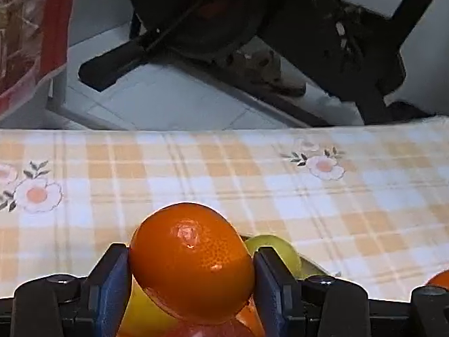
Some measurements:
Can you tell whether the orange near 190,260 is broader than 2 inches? nope
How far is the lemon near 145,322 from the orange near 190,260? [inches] 5.8 inches
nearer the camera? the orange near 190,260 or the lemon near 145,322 the orange
